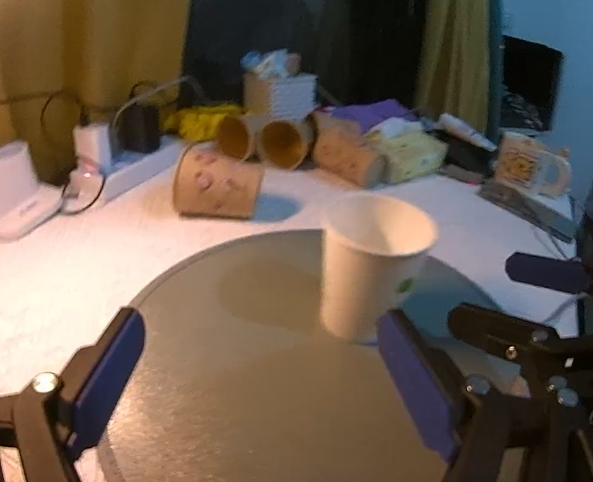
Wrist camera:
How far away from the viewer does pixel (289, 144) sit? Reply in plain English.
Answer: Depth: 0.475 m.
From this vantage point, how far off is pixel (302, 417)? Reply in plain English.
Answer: 0.177 m, roughly.
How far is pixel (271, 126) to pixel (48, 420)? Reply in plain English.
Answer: It's about 0.458 m.
